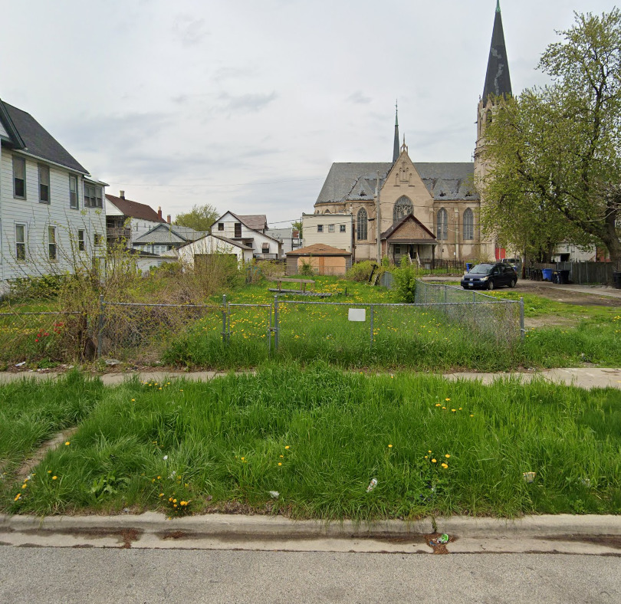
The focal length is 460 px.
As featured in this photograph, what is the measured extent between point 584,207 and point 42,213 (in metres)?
32.2

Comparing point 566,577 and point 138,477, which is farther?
point 138,477

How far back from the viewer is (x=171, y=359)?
887 cm

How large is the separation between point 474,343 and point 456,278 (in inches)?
1356

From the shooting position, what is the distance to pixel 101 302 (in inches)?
354

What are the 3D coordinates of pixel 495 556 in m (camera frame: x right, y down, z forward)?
(1.39, 1.91, 3.48)

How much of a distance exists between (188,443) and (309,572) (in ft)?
6.56

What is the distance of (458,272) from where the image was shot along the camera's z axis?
173ft

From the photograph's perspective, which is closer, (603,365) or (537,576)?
(537,576)

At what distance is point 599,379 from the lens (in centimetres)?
786

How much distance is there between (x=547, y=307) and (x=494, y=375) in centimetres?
1258

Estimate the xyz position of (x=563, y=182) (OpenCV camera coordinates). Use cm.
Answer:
(1584, -753, 2909)

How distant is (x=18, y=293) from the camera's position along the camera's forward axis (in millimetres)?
11859

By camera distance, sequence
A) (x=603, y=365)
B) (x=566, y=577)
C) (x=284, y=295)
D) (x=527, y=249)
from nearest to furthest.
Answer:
(x=566, y=577) < (x=603, y=365) < (x=284, y=295) < (x=527, y=249)

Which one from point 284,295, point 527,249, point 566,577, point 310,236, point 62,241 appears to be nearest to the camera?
point 566,577

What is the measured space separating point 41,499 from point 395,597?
3083 mm

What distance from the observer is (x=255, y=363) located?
8.71 meters

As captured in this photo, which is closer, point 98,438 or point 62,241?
point 98,438

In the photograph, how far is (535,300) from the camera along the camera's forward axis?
21781 millimetres

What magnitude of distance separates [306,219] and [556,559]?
60.0m

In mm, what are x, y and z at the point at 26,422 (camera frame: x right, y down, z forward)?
(-3339, 1420, 5453)

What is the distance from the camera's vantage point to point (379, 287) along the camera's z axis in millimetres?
28703

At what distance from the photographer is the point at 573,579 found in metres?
3.19
